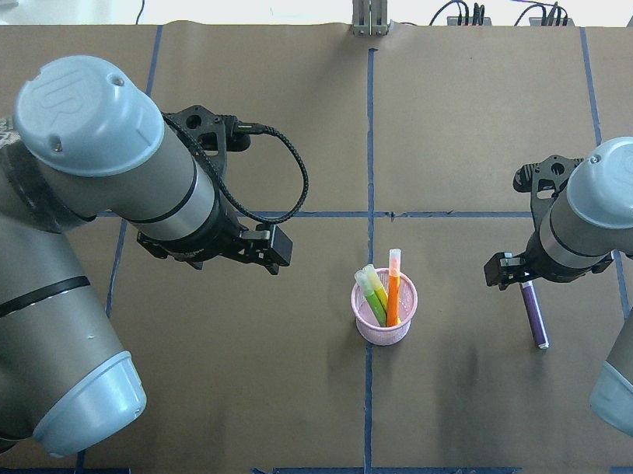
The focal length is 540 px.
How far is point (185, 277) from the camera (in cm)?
85.6
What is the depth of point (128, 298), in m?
0.839
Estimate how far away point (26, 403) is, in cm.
36.2
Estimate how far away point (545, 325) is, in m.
0.831
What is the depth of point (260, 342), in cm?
82.0
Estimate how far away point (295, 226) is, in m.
0.891
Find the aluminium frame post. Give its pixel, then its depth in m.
(369, 17), 0.992 m
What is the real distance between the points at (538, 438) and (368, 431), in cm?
24.2
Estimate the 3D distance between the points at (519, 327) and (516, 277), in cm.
16.5
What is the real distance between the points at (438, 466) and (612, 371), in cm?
35.3
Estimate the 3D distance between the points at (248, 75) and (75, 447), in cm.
79.1
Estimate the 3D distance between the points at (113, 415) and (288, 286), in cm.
48.6
